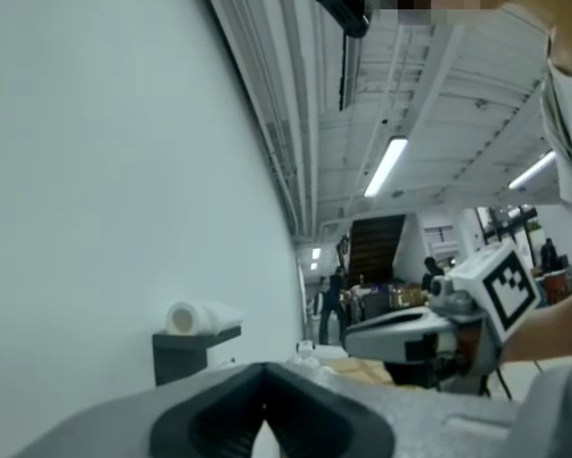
Input: I need to know which of pixel column 180, row 234 and pixel column 69, row 257 is farther from the camera.
Output: pixel column 180, row 234
Input: Tell me if the holder at pixel column 185, row 356 is beyond 57 cm from the camera.
Output: no
Input: Pixel column 121, row 238 and pixel column 405, row 213: which of them is farther from the lens?
Output: pixel column 405, row 213
